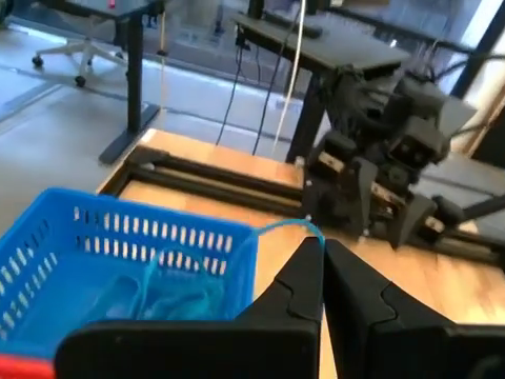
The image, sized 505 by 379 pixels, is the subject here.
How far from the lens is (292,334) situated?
0.115 feet

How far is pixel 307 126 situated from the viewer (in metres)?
0.972

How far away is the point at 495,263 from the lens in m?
0.578

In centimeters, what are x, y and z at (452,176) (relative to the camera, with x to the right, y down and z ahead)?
(137.0, -9.1, 221.1)

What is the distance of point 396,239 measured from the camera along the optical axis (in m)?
0.381

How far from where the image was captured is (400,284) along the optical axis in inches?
19.91

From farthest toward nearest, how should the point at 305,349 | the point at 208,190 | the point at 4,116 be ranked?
the point at 4,116 → the point at 208,190 → the point at 305,349

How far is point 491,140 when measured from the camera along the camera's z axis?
7.799 ft

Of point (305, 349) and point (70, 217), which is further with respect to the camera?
point (70, 217)

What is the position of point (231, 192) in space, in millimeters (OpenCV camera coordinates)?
(-33, 5, 578)

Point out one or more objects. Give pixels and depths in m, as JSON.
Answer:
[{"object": "blue basket", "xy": [94, 269], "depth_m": 0.255}]

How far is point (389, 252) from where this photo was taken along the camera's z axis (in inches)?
21.93

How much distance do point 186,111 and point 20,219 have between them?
6.400 feet

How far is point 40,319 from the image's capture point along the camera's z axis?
0.221 m

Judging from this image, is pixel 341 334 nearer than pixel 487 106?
Yes

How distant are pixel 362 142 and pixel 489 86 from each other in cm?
273.8

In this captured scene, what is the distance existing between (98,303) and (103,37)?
237.7cm

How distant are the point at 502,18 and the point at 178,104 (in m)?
2.383
